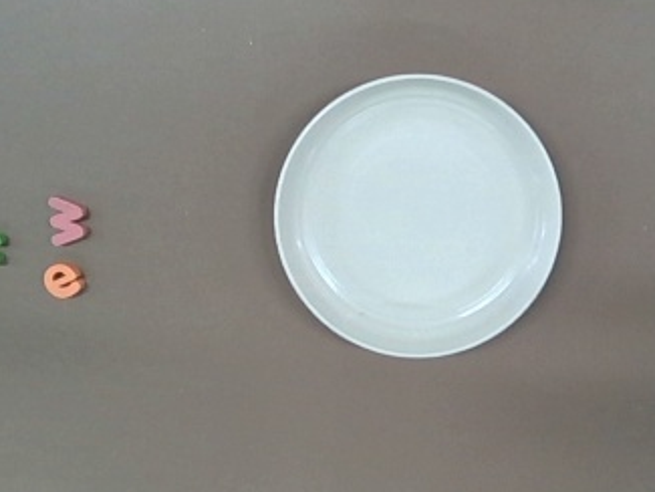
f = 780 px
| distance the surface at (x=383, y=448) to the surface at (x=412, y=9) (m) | 0.33 |
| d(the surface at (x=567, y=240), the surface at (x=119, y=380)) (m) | 0.35 |
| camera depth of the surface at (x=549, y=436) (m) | 0.58 |
